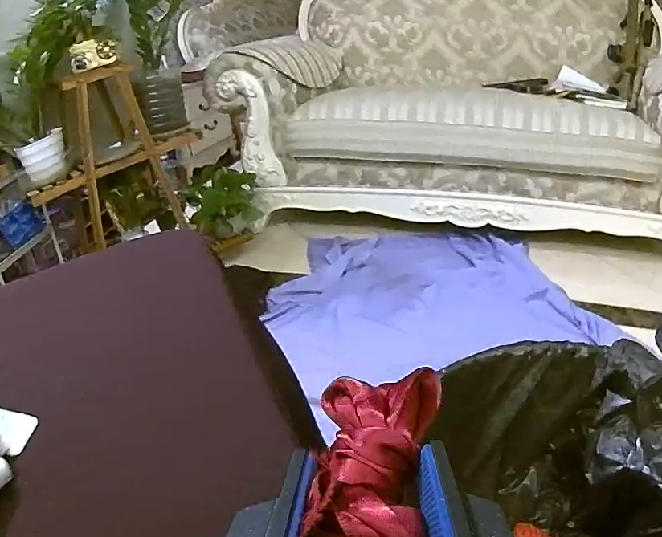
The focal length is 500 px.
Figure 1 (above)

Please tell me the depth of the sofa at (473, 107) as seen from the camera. 146.1 cm
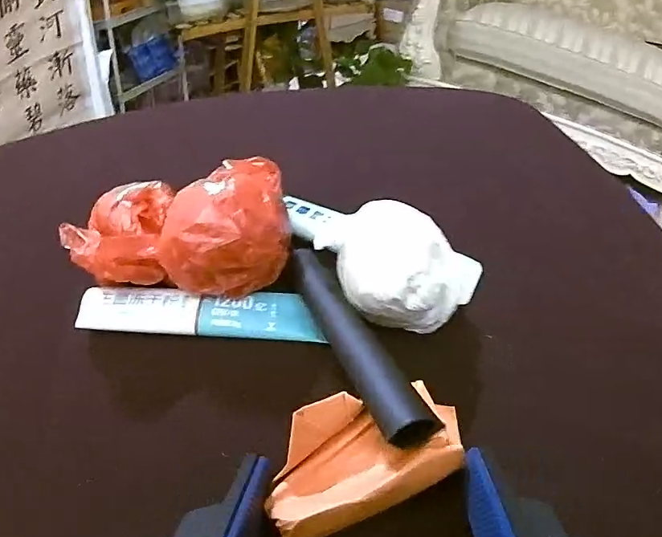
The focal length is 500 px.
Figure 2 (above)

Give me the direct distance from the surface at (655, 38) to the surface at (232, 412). 215.7 cm
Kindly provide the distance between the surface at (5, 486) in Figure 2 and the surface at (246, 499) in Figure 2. 8.9 cm
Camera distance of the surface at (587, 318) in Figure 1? 120.3 cm
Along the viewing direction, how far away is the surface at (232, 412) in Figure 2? 14.0 cm
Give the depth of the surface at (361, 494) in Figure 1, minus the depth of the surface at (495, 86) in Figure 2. -141.8 cm
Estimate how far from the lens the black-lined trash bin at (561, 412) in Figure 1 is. 32.1 cm
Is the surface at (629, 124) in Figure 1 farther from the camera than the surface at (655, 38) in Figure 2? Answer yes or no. no
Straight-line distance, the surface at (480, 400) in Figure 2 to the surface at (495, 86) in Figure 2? 160.4 cm
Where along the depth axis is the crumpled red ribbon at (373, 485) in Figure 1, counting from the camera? 10.2 cm
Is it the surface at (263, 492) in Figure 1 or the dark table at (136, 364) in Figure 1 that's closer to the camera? the surface at (263, 492) in Figure 1
